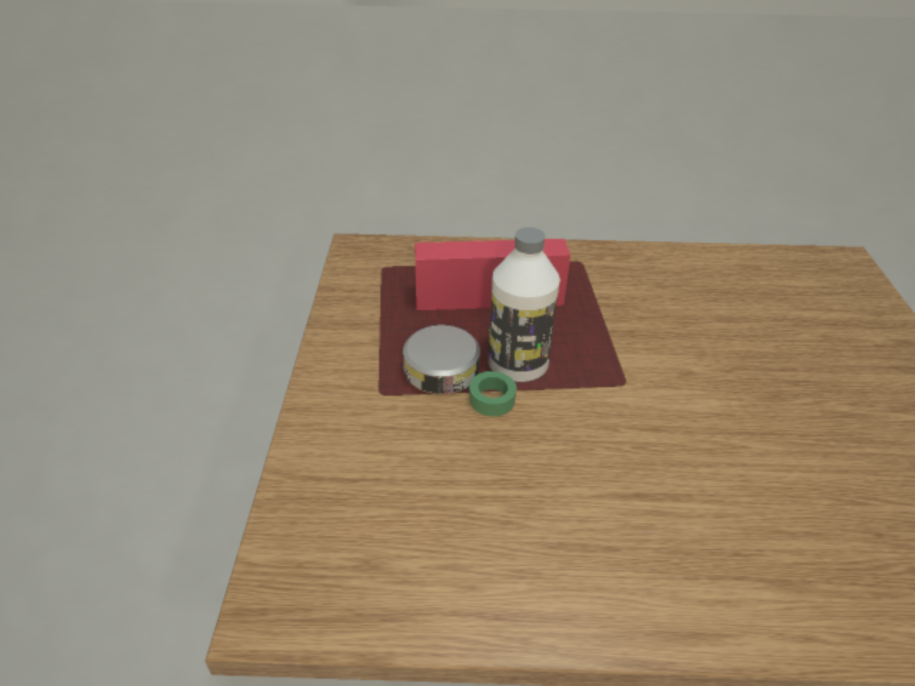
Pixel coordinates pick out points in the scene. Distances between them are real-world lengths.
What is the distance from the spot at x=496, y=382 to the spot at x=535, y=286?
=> 4.8 inches.
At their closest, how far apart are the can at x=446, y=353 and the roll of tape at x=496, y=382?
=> 0.2 inches.
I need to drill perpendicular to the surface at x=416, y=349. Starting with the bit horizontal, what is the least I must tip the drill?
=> 90 degrees.
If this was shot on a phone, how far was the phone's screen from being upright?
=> 41 degrees.
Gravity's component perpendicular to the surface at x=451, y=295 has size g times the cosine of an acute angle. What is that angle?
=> 90 degrees.
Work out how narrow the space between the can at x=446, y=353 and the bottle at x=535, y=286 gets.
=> 0.5 inches.
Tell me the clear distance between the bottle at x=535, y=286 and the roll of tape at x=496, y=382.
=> 0.5 inches.
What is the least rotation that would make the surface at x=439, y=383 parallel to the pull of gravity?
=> 1 degree.
